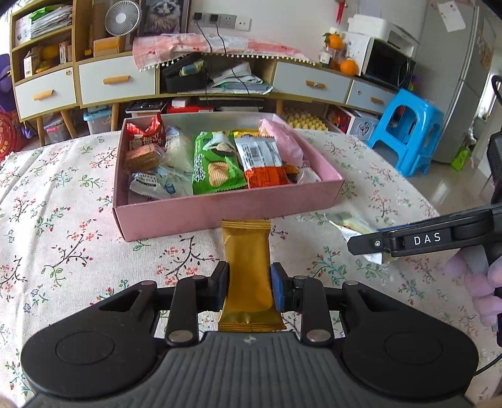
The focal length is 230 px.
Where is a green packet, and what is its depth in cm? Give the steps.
Position in the image: (216, 170)
Edge pixels: (193, 163), (237, 158)
Size in pixels = √((237 - 193)² + (163 - 158)²) = 44 px
Physical size ≈ 4.8 cm
Distance from the camera = focal length · physical size / size in pixels = 230 · 4.8 / 44 = 25.1 cm
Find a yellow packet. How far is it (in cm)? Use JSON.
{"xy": [250, 309], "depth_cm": 12.3}
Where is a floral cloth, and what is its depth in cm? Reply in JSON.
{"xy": [63, 251], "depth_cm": 17.8}
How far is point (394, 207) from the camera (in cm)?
32.2
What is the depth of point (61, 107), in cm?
74.5
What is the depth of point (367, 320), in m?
0.063
